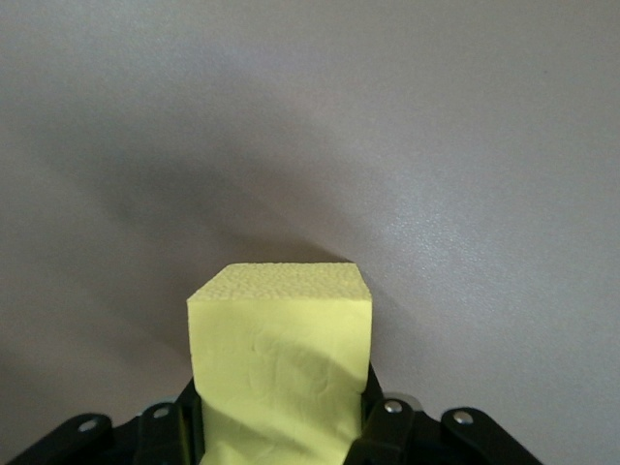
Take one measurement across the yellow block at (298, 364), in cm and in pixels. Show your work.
Physical size ≈ 5.6 cm
Endpoints: (192, 364), (367, 364)
Size in pixels = 367 − 192 = 175 px
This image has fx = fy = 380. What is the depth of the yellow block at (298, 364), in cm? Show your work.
Depth = focal length × physical size / size in pixels = 380 × 5.6 / 175 = 12.2 cm
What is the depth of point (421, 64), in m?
0.16
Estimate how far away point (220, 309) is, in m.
0.12
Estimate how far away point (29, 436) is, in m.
0.19
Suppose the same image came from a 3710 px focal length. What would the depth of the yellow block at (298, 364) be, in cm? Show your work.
Depth = focal length × physical size / size in pixels = 3710 × 5.6 / 175 = 118.7 cm
